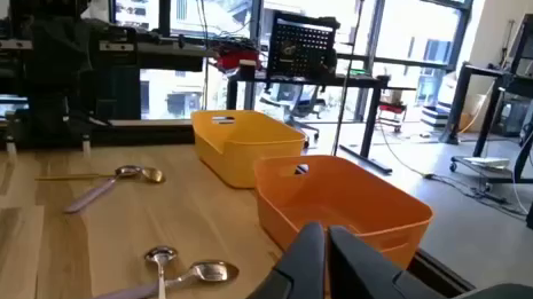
tool tip to the spoon seen at (x=213, y=272) along axis = 217 mm
Hand cam up/down from the tool axis for the spoon seen at (x=213, y=272) = down
lateral move to align with the spoon seen at (x=213, y=272) = 96 mm left
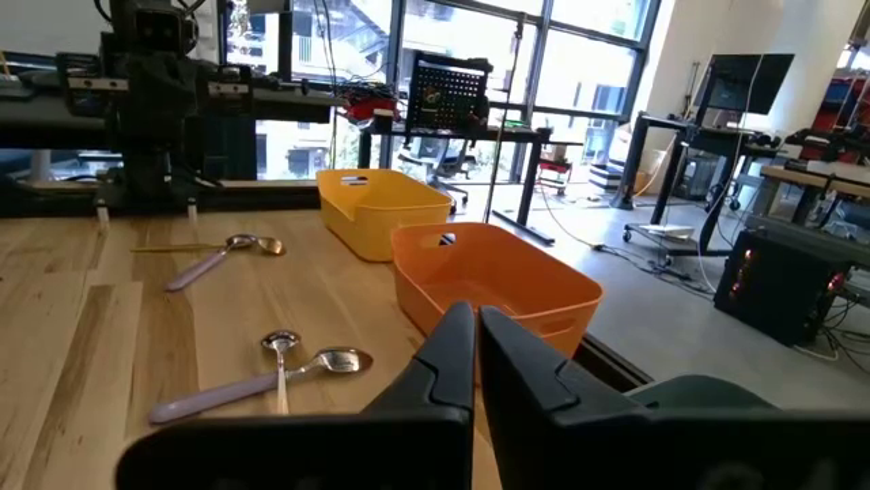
tool tip to the spoon seen at (x=340, y=360) along axis = 218 mm
Hand cam up/down from the tool axis for the spoon seen at (x=340, y=360) = down
lateral move to align with the spoon seen at (x=340, y=360) = 98 mm left
